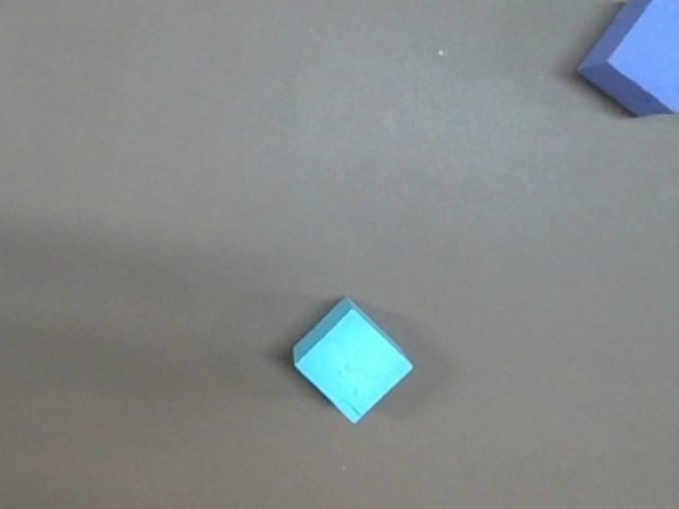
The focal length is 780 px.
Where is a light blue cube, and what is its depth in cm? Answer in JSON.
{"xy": [353, 359], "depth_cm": 54.9}
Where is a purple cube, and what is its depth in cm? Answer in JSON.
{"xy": [655, 51], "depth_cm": 51.1}
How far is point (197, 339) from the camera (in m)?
0.606
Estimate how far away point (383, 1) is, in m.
0.570
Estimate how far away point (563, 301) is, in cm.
59.5
